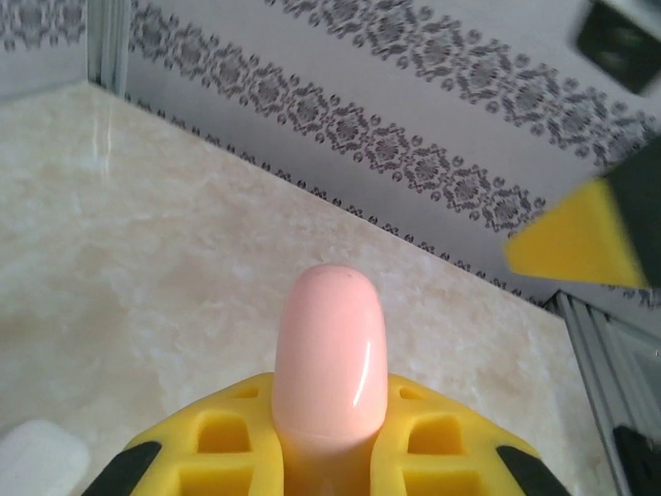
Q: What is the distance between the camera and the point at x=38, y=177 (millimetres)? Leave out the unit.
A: 375
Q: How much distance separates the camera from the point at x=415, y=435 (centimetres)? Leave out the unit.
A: 6.9
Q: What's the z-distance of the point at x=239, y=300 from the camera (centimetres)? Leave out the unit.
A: 35.4
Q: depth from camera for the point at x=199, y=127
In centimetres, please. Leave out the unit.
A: 60.5
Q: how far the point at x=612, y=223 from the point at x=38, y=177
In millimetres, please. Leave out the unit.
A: 439
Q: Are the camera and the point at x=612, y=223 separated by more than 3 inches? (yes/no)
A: yes
